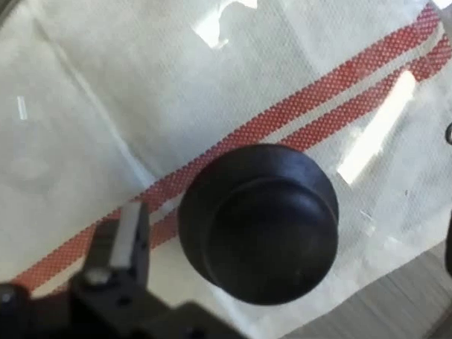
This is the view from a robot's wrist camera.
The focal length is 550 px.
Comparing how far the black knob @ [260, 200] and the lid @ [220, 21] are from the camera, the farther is the lid.
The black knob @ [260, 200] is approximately 58 mm in width.
